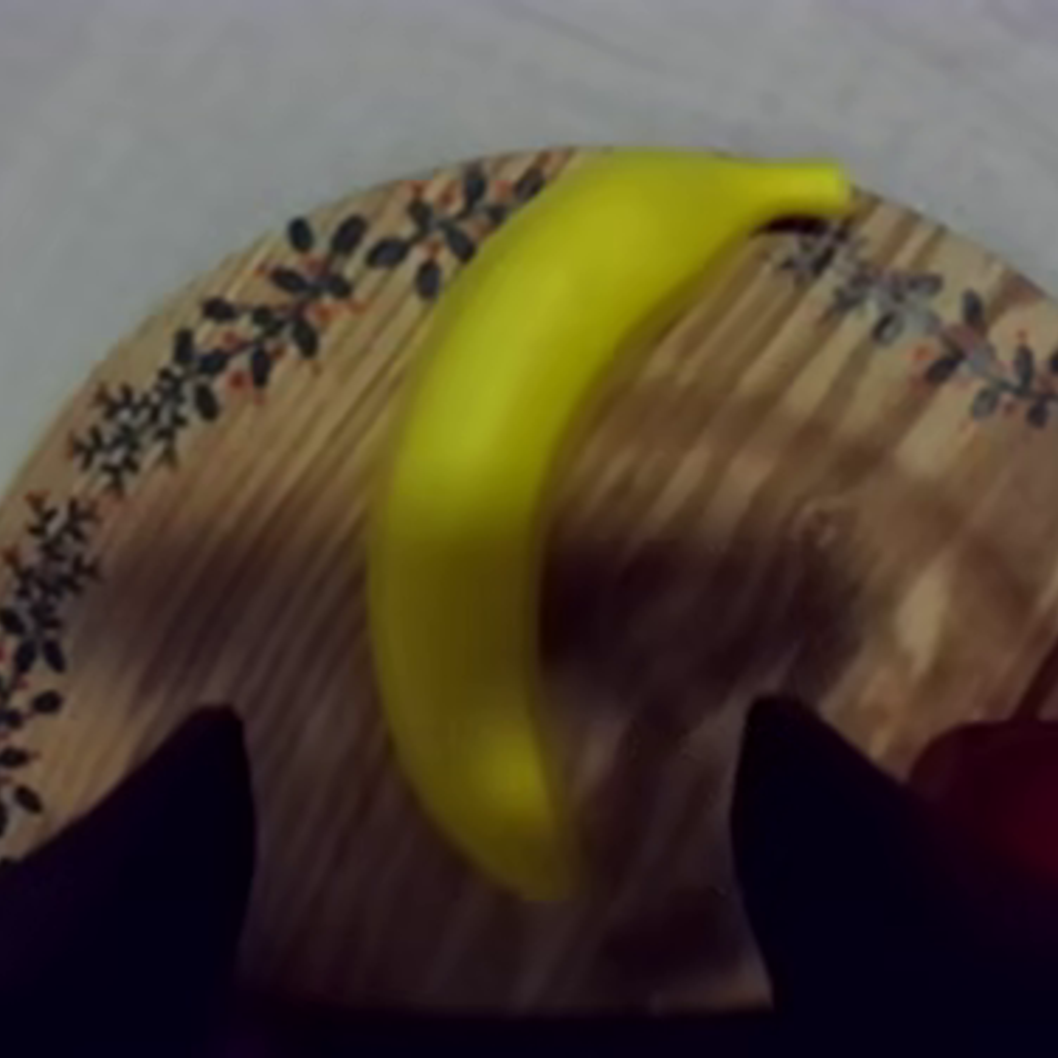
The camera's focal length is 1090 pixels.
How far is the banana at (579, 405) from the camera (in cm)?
21.0
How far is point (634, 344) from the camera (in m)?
0.206
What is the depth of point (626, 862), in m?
0.220
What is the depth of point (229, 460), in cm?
22.8
